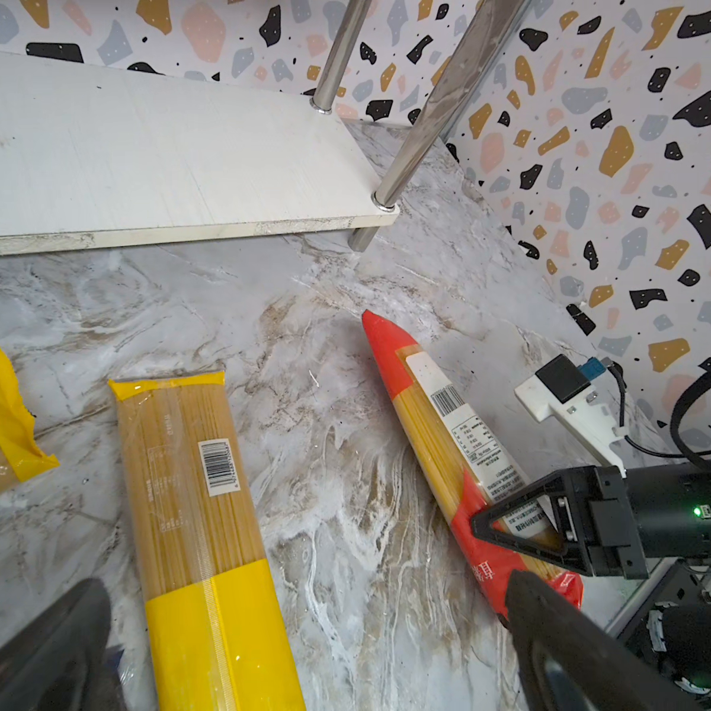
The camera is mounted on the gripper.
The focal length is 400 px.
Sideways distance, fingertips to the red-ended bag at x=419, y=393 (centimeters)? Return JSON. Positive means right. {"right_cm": 10.1}
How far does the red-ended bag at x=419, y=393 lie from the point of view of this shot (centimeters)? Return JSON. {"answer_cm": 35.8}
